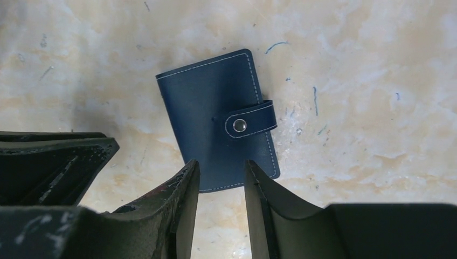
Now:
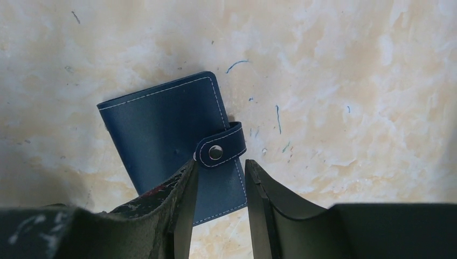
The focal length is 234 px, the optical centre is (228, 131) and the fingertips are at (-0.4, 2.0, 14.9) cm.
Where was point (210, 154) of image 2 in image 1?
[234, 126]
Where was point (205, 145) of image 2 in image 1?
[230, 118]
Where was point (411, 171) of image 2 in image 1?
out of view
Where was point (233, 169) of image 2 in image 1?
[263, 142]
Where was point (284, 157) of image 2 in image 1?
[320, 140]
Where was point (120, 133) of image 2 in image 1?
[170, 99]
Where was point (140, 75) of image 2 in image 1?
[191, 53]
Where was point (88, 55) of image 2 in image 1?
[153, 36]
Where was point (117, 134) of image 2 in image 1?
[168, 100]
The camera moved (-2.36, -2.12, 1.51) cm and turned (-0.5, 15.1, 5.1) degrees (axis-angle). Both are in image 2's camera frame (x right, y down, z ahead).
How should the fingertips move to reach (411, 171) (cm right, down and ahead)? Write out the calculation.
Match in image 1: out of view, so can't triangulate
Depth ≈ 24.1 cm
Right of the camera ≈ 19.1 cm
Down from the camera ≈ 4.2 cm
From the fingertips = (right, down, depth) − fingertips = (19.1, 4.2, 24.1) − (-0.4, 2.0, 14.9) = (19.5, 2.2, 9.2) cm
Between the fingers? no
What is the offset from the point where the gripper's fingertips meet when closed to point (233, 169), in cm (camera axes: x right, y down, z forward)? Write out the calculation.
Match in image 1: (263, 142)
Lens distortion: small
Without the rotation = (263, 142) rotated by (0.5, -15.1, -5.1) degrees = (202, 140)
Parallax in x = 202 − 233 = -31 px
Pixels from centre = 202 − 228 = -26 px
Depth = (focal length × move right − pixels from centre × move ahead) / parallax = (234 × (-2.36) − (-26) × 1.51) / (-31) = (-552.24 − (-39.26)) / (-31) = -512.98 / (-31) = 16.5 cm
Right of the camera = (x − centre x) × depth / focal length = (233 − 228) × 16.5 / 234 = 0.4 cm
Down from the camera = (y − centre y) × depth / focal length = (169 − 131) × 16.5 / 234 = 2.7 cm
From the fingertips = (right, down, depth) − fingertips = (0.4, 2.7, 16.5) − (-0.4, 2.0, 14.9) = (0.8, 0.7, 1.6) cm
Between the fingers? maybe
